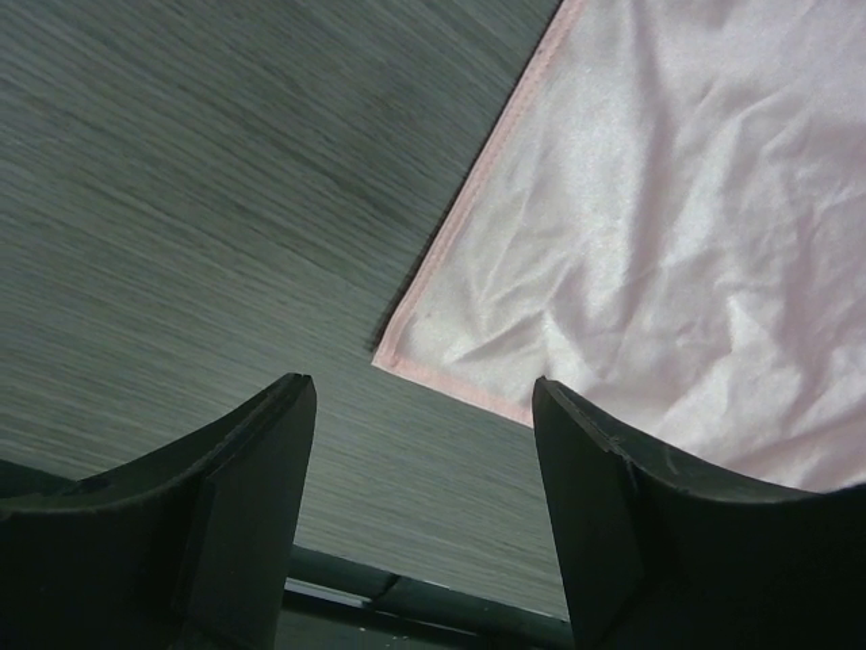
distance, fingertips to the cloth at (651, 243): 14.0 cm
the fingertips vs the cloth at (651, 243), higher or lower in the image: lower
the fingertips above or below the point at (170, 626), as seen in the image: above
